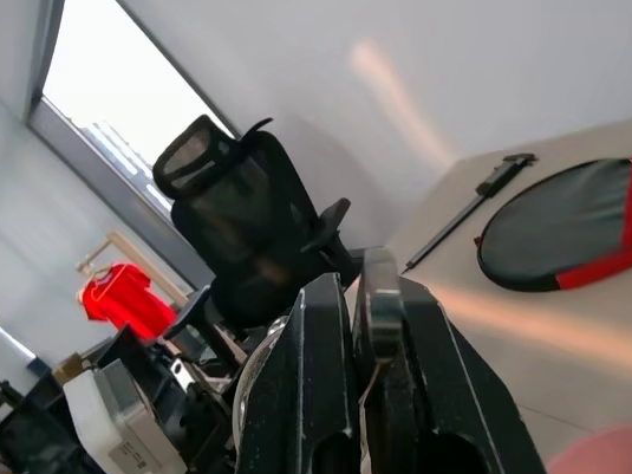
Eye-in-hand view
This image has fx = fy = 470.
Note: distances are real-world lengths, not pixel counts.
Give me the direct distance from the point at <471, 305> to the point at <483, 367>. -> Approximately 46.3 centimetres.
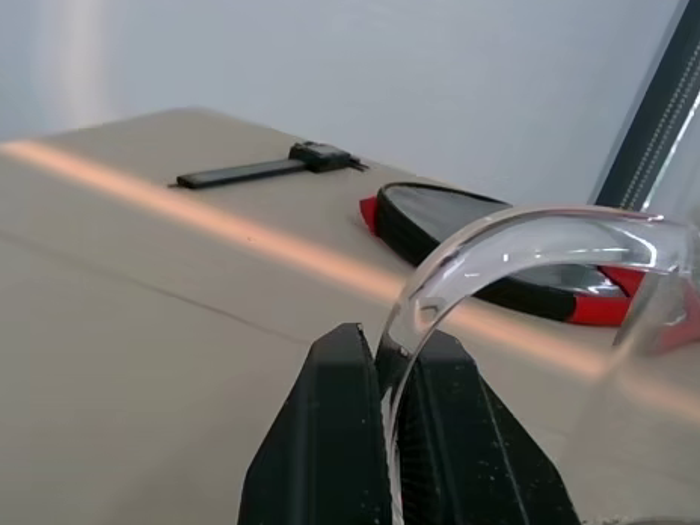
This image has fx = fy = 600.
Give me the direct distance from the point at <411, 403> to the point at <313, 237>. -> Approximately 28.9 centimetres.
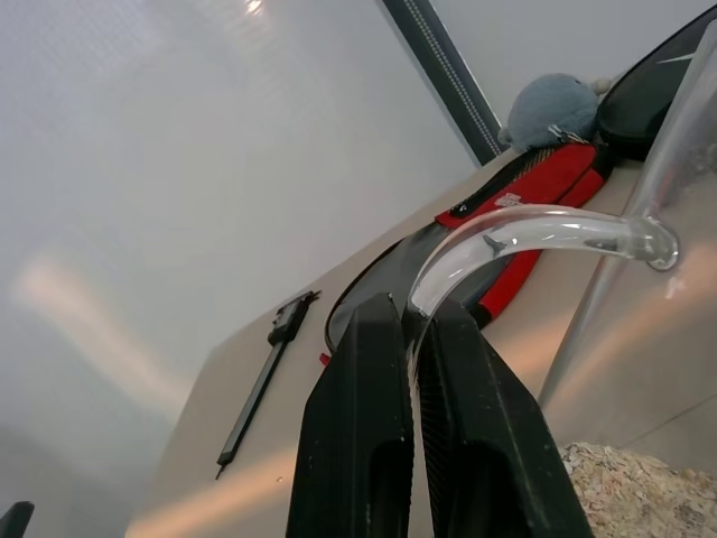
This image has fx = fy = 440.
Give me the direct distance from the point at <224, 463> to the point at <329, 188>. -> Approximately 50.2 centimetres.
